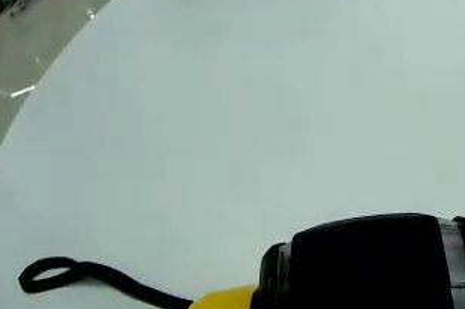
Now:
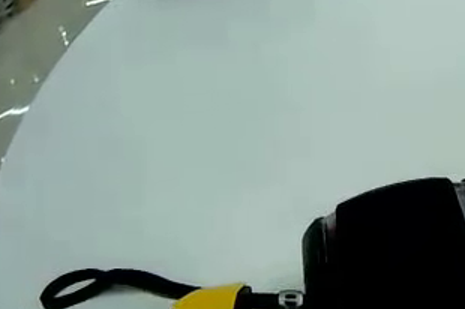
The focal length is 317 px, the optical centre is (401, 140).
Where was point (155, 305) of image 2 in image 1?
[124, 302]
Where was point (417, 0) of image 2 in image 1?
[439, 2]
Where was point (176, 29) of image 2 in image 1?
[185, 19]
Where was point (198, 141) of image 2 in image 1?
[191, 137]
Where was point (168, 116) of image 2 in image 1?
[165, 108]
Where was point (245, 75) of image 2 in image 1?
[247, 71]
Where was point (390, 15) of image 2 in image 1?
[409, 16]
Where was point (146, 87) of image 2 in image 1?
[147, 77]
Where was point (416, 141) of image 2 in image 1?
[422, 154]
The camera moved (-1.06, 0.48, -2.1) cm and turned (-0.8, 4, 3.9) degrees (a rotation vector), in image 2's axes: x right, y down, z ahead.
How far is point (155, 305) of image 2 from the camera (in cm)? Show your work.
Match in image 1: (124, 302)
Lens distortion: too large to triangulate
Estimated depth ≈ 11.5 cm
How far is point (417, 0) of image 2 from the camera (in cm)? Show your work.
Match in image 1: (439, 2)
Lens distortion: too large to triangulate
Estimated depth ≈ 37.4 cm
